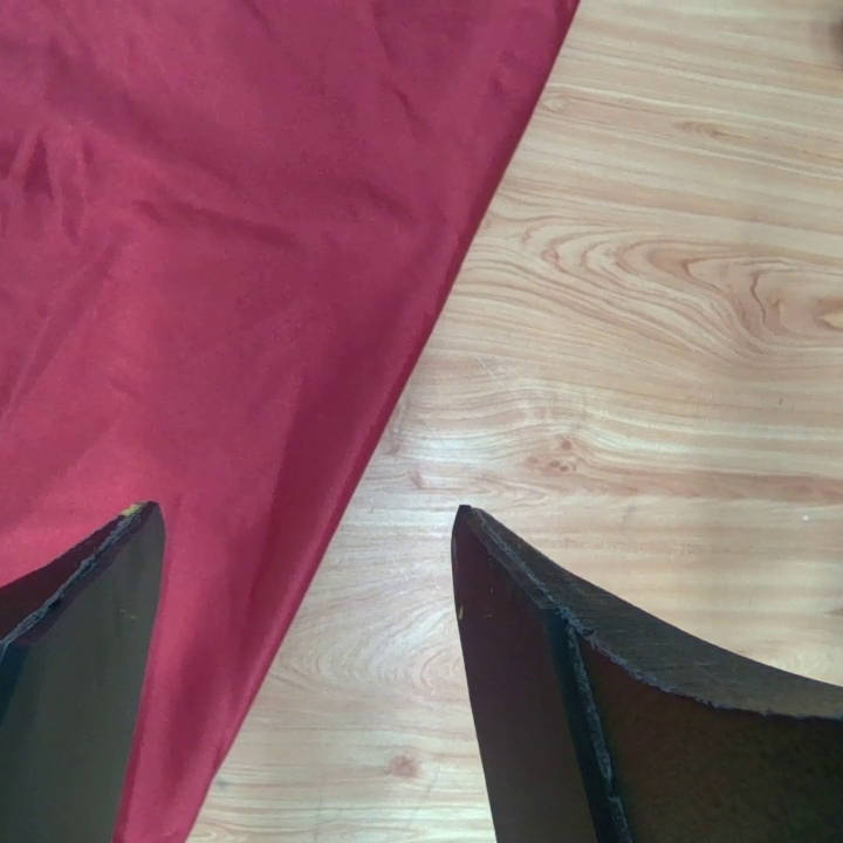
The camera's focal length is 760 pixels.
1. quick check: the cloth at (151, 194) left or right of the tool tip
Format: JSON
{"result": "left"}
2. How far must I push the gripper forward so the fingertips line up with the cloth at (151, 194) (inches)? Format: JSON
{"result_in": 8.3}
